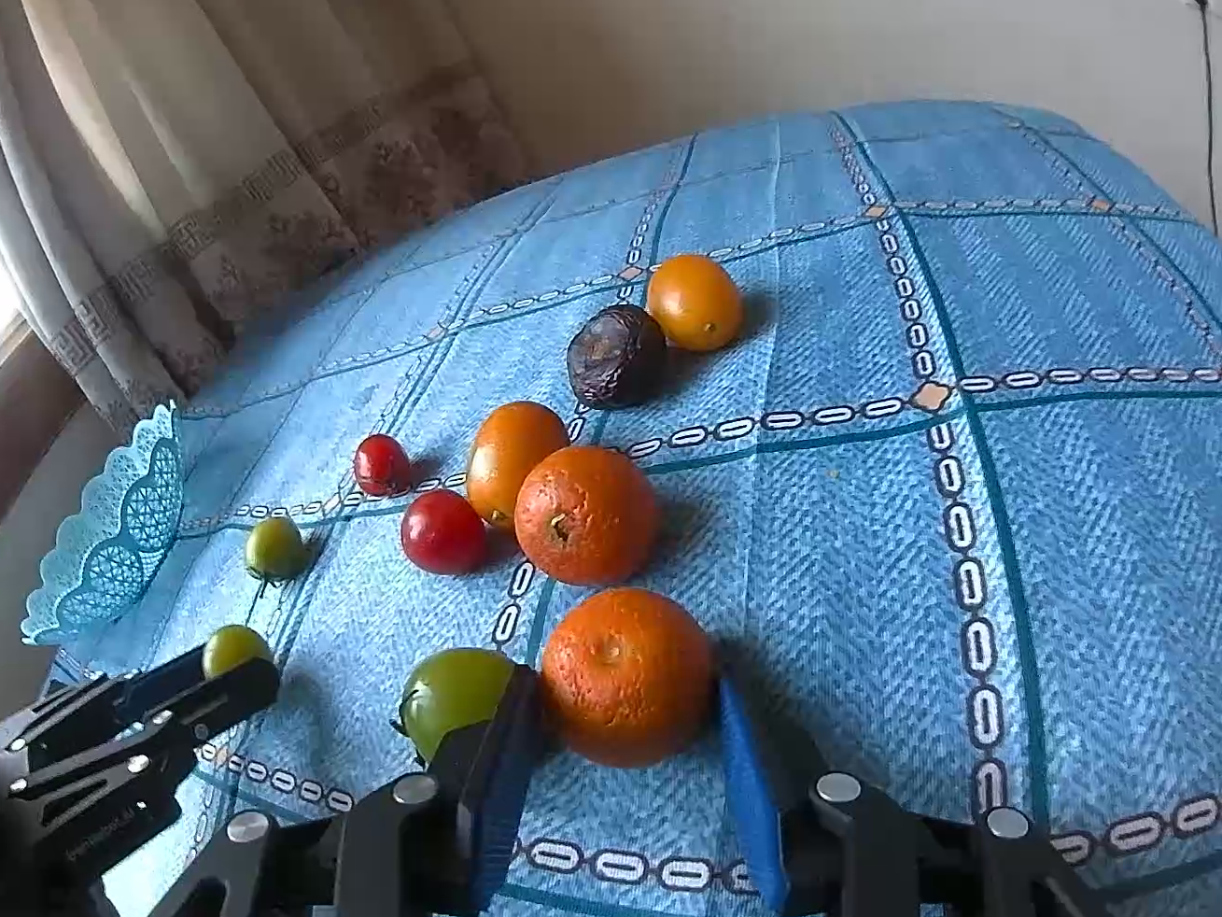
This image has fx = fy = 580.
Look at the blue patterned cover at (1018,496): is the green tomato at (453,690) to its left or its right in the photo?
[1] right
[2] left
[2] left
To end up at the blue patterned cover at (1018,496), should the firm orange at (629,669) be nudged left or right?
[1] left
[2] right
[2] right
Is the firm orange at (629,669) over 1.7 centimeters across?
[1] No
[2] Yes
[2] Yes
